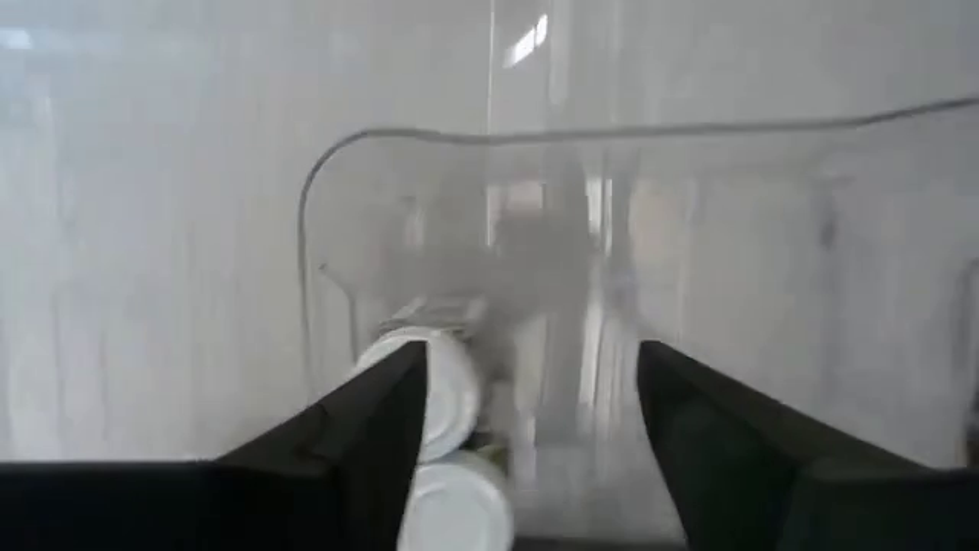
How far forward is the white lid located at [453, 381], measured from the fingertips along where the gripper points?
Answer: 5.7cm or so.
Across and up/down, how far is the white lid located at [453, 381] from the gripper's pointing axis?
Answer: In gripper coordinates, pointing the fingers straight at the white lid located at [453, 381] calls for a shift of 2.4cm left and 3.9cm down.
